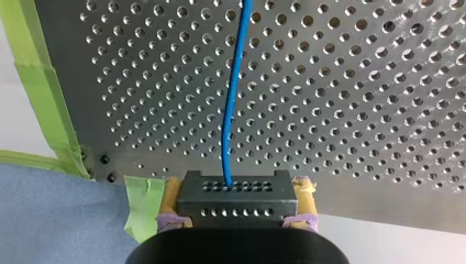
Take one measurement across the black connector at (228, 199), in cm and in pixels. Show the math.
Real size: about 3.9 cm
Edges: (178, 199), (296, 199)
Size in pixels = 296 - 178 = 118 px
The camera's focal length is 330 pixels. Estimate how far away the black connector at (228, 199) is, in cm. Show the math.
Distance from the camera = focal length * real size / size in pixels = 330 * 3.9 / 118 = 10.9 cm
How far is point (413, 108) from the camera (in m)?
0.285
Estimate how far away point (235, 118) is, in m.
0.324
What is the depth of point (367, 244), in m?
0.411
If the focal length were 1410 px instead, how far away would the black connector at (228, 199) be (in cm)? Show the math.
Distance from the camera = focal length * real size / size in pixels = 1410 * 3.9 / 118 = 46.6 cm
